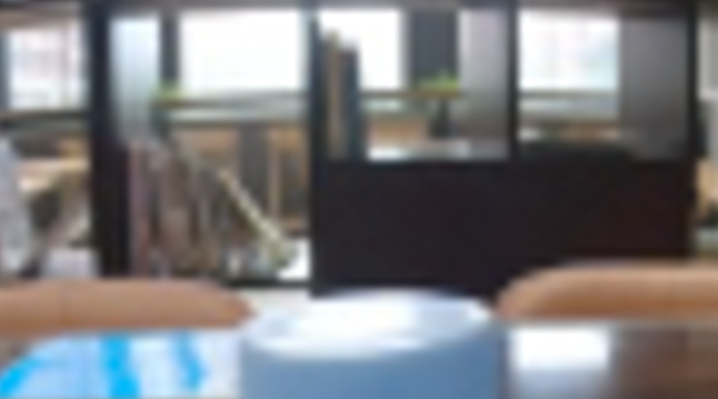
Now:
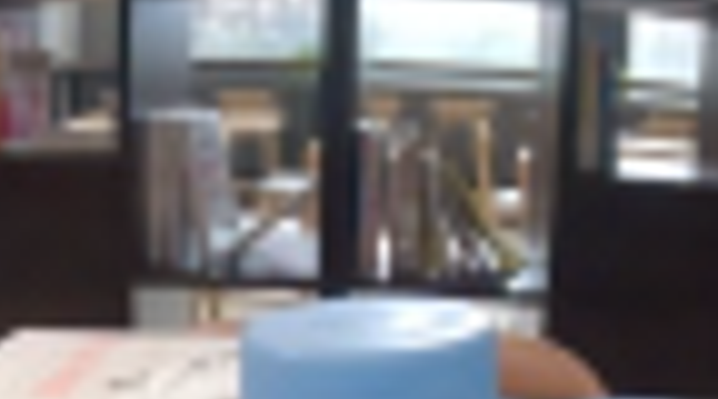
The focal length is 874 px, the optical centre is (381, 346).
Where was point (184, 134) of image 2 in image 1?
out of view
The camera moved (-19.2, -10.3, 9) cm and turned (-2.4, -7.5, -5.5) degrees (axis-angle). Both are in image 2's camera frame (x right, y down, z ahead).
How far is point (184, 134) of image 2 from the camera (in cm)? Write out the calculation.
In image 1: out of view, so can't triangulate
Depth by eye: about 153.3 cm
